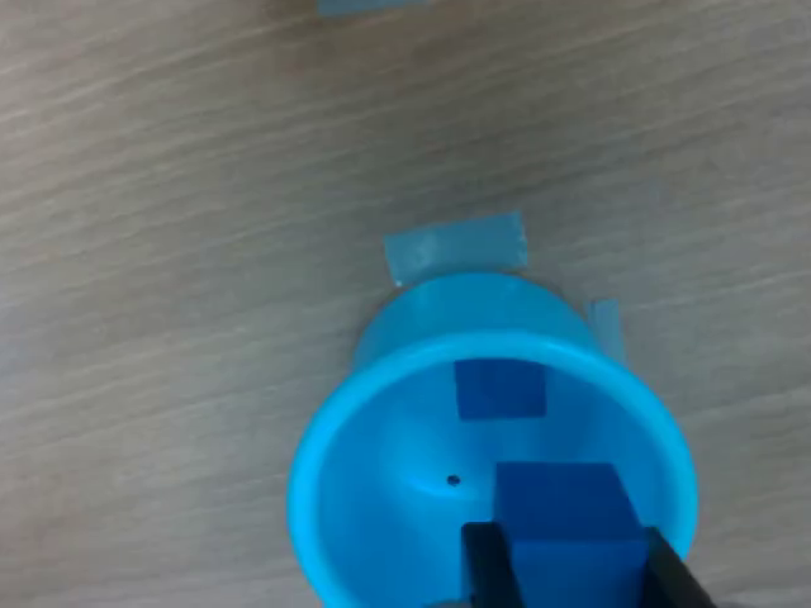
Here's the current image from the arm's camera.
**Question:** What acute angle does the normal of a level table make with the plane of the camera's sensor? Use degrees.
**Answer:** 69°.

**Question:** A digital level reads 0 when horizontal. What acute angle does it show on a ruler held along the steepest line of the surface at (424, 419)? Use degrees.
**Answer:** 2°.

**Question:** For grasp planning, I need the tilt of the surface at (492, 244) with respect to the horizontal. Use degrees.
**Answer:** 0°.

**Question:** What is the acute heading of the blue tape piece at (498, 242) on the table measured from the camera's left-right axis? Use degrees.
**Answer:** 10°.

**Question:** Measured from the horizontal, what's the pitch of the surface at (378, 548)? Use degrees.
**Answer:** 88°.

